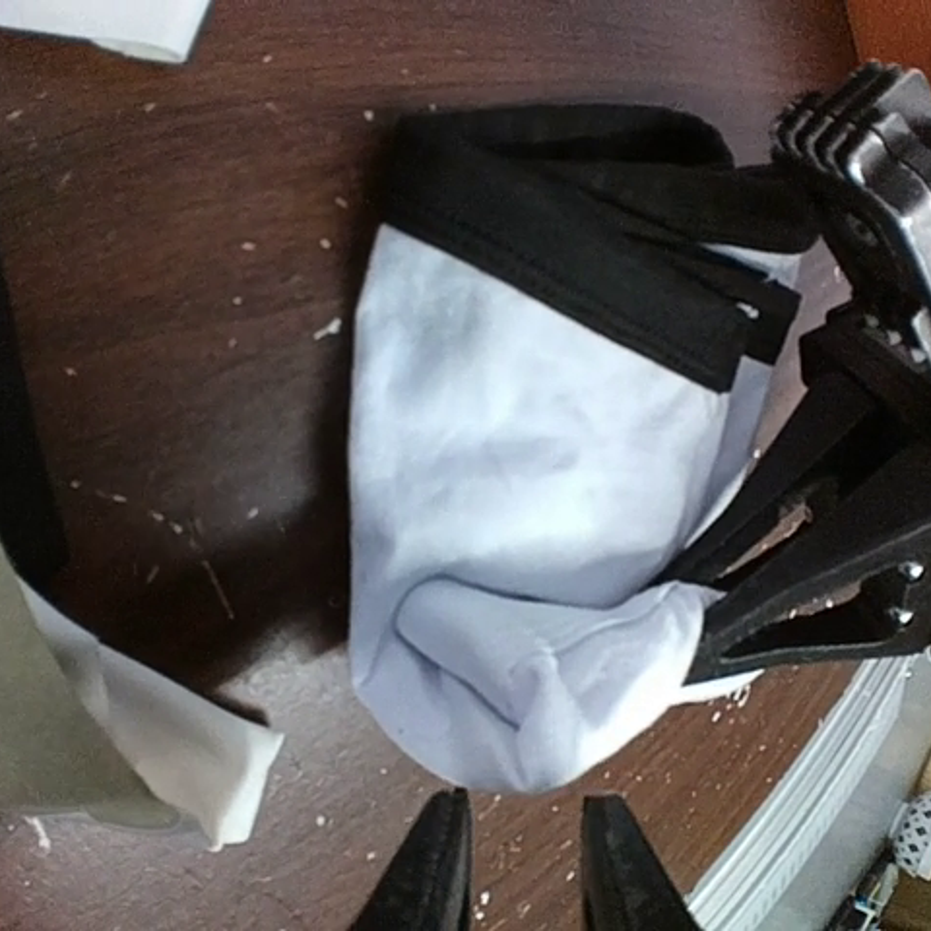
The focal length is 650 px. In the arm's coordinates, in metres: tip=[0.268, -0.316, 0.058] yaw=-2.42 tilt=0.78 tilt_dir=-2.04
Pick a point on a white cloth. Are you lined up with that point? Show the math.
White cloth: at (538, 466)
Where the gripper would land if it went straight down: (455, 765)
Offset right in the picture ≈ 0.028 m
Offset up in the picture ≈ 0.050 m
Picture right, in the arm's axes = (cos(yaw), sin(yaw)) = (cos(-2.42), sin(-2.42)) = (-0.751, -0.661)
Picture up, in the arm's axes = (-sin(yaw), cos(yaw)) = (0.661, -0.751)
Move = offset right × picture right + offset up × picture up = 0.028 × (-0.751, -0.661) + 0.050 × (0.661, -0.751) = (0.012, -0.056) m
Target = tip + move = (0.268, -0.316) + (0.012, -0.056) = (0.280, -0.372) m
Distance to move = √(0.012² + (-0.056)²) = 0.057 m
Lined up (within 0.02 m)? 0.057 ≥ 0.02, so no
